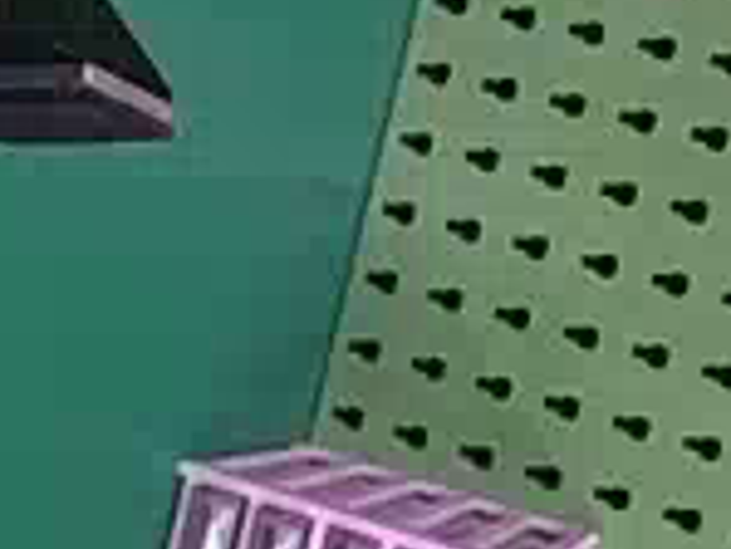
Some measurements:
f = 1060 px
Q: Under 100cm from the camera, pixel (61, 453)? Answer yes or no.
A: Yes.
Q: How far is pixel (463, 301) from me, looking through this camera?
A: Around 75.2cm.
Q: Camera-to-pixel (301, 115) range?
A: Around 67.0cm.
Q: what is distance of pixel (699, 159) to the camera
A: Around 67.9cm.
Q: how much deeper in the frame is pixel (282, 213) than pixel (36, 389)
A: Around 15.1cm.
